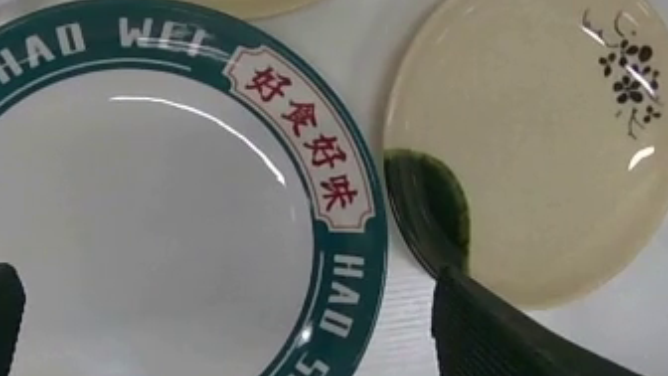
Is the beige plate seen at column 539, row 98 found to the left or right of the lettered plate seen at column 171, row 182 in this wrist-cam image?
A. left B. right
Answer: B
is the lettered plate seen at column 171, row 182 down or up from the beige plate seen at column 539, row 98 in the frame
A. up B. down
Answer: B
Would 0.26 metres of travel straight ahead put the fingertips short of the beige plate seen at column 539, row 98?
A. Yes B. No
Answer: B
